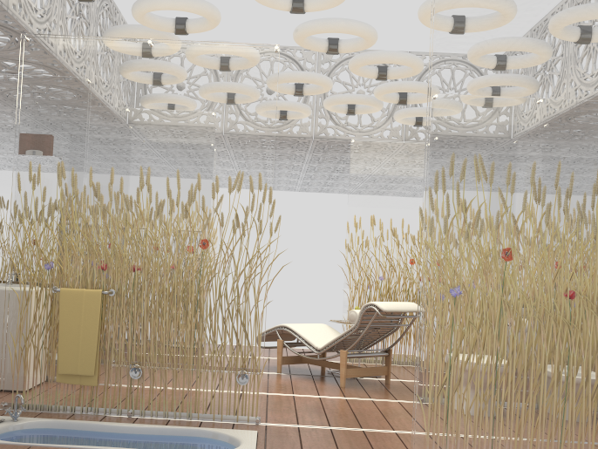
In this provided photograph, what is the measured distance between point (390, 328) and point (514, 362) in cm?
336

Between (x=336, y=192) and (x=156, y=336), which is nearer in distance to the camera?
(x=156, y=336)

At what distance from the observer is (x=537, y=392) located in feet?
13.2

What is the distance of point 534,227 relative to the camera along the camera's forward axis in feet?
13.4

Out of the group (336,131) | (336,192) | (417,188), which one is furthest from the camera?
(336,192)

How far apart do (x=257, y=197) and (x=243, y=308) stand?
2.50ft

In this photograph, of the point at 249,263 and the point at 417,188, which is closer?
the point at 249,263

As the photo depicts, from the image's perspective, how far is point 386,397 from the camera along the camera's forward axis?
671 cm

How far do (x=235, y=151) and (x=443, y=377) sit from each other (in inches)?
85.3

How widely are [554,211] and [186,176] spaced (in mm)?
2428

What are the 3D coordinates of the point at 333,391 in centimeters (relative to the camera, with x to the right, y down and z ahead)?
(30, 148, 682)

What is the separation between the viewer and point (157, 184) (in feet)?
17.3

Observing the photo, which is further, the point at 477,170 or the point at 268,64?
the point at 268,64

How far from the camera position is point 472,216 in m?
4.07

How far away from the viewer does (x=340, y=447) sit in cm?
471

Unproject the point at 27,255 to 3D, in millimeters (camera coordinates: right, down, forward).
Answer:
(-1868, 215, 5218)

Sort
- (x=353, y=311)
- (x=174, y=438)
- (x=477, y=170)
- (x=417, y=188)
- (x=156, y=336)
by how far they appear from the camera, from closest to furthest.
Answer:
(x=477, y=170), (x=174, y=438), (x=156, y=336), (x=353, y=311), (x=417, y=188)

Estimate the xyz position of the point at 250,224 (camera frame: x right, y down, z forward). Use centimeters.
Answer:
(-33, 0, 528)

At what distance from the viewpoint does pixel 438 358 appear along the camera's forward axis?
4.03 meters

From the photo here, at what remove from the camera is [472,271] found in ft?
13.3

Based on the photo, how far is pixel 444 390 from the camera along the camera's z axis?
158 inches

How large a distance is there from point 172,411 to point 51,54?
2.60 metres

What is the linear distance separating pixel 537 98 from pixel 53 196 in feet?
10.4
